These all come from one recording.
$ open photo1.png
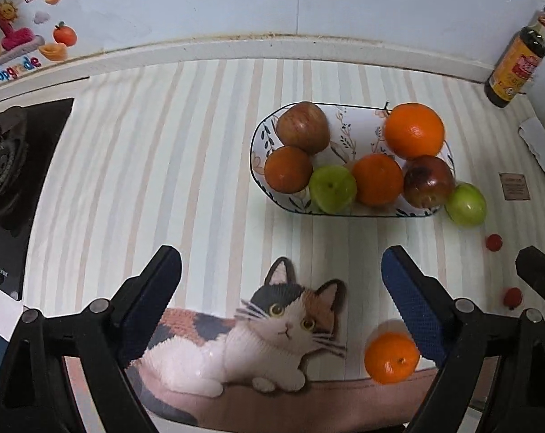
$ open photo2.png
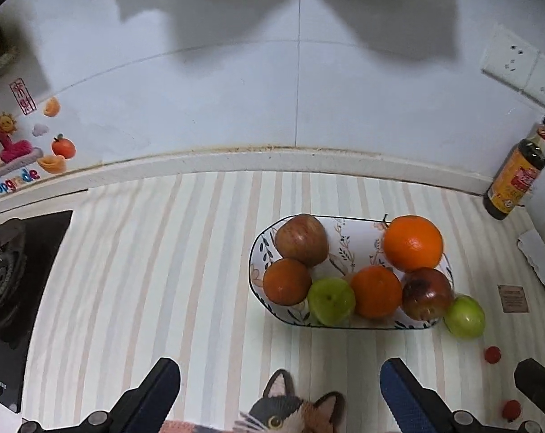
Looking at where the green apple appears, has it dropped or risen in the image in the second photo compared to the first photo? dropped
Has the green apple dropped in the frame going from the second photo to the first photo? no
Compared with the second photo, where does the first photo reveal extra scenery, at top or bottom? bottom
